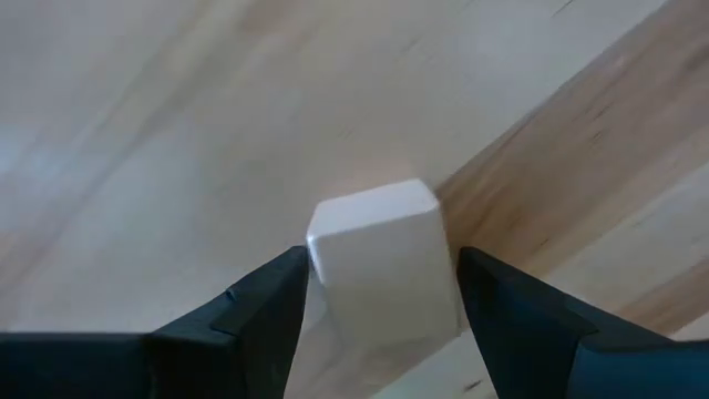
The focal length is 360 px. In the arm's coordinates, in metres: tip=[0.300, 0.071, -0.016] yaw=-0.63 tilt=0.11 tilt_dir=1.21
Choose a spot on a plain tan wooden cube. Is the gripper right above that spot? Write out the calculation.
Plain tan wooden cube: pixel (381, 266)
Spot straight below the gripper: (390, 265)
Error right in the image ≈ -0.004 m
Error up in the image ≈ 0.008 m
Image right, in the arm's axes = (cos(yaw), sin(yaw)) = (cos(-0.63), sin(-0.63)) = (0.808, -0.589)
Image up, in the arm's axes = (-sin(yaw), cos(yaw)) = (0.589, 0.808)
Move = error right * image right + error up * image up = -0.004 * (0.808, -0.589) + 0.008 * (0.589, 0.808) = (0.001, 0.009) m
New position = tip + move = (0.300, 0.071) + (0.001, 0.009) = (0.301, 0.080) m
Distance to move = sqrt(0.001^2 + 0.009^2) = 0.009 m
Lined up (within 0.02 m)? 0.009 < 0.02, so yes
